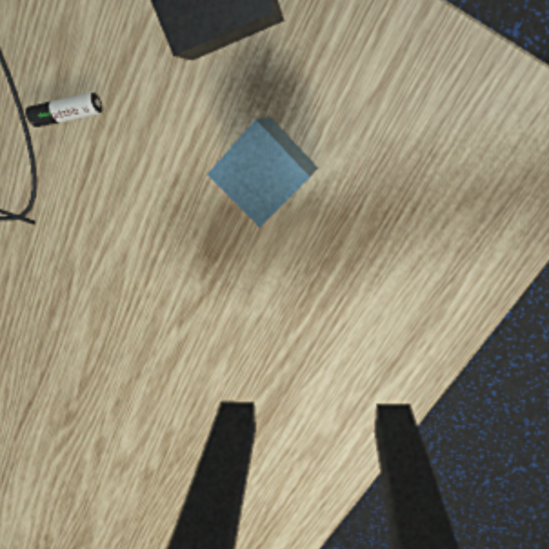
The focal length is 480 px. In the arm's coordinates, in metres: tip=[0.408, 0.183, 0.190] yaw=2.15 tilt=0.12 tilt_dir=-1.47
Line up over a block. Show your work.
Block: pixel (262, 169)
Where the gripper would land: (356, 207)
Error right in the image ≈ -0.058 m
Error up in the image ≈ 0.030 m
Image right, in the arm's axes = (cos(yaw), sin(yaw)) = (cos(2.15), sin(2.15)) = (-0.547, 0.837)
Image up, in the arm's axes = (-sin(yaw), cos(yaw)) = (-0.837, -0.547)
Move = error right × image right + error up × image up = -0.058 × (-0.547, 0.837) + 0.030 × (-0.837, -0.547) = (0.007, -0.065) m
New position = tip + move = (0.408, 0.183) + (0.007, -0.065) = (0.415, 0.118) m
Distance to move = √(0.007² + (-0.065)²) = 0.065 m
Lined up already (within 0.02 m)? 0.065 ≥ 0.02, so no
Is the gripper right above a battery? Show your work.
Battery: pixel (64, 109)
Where the gripper would land: (356, 207)
Error right in the image ≈ -0.200 m
Error up in the image ≈ 0.061 m
Image right, in the arm's axes = (cos(yaw), sin(yaw)) = (cos(2.15), sin(2.15)) = (-0.547, 0.837)
Image up, in the arm's axes = (-sin(yaw), cos(yaw)) = (-0.837, -0.547)
Move = error right × image right + error up × image up = -0.200 × (-0.547, 0.837) + 0.061 × (-0.837, -0.547) = (0.058, -0.201) m
New position = tip + move = (0.408, 0.183) + (0.058, -0.201) = (0.466, -0.018) m
Distance to move = √(0.058² + (-0.201)²) = 0.209 m
Lined up (within 0.02 m)? 0.209 ≥ 0.02, so no
